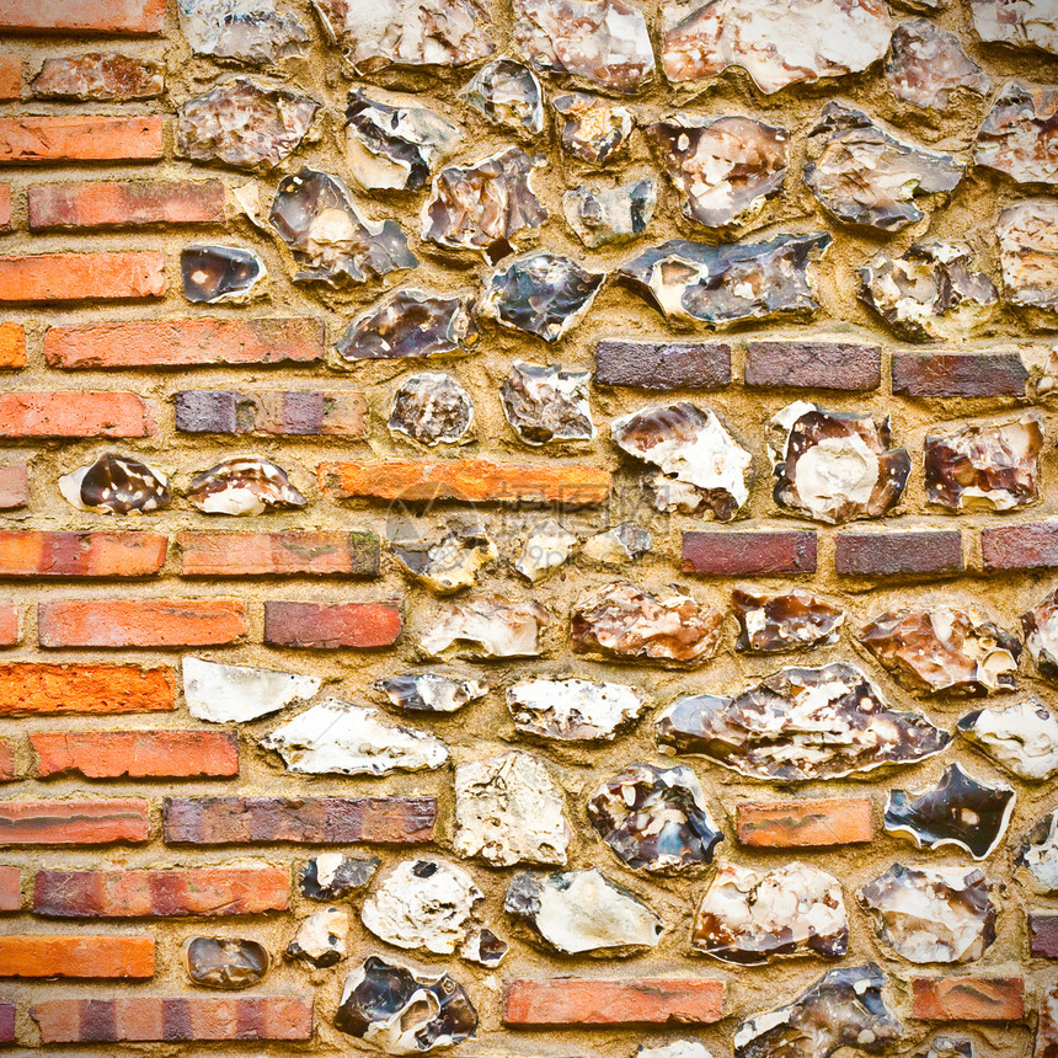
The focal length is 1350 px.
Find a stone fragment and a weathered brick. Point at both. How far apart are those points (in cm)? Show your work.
Stone fragment: pixel (802, 726), depth ≈ 105.1 cm
Weathered brick: pixel (466, 481), depth ≈ 105.4 cm
Gap across the image ≈ 32.5 cm
Depth gap = 105.4 − 105.1 = 0.3 cm
Distance = √(gap across the image² + depth gap²) = √(32.5² + 0.3²) = 32.5 cm
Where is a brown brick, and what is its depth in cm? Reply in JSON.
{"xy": [185, 342], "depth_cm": 105.6}
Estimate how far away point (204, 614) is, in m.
1.045
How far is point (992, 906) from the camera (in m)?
1.052
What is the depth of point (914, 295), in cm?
107.2
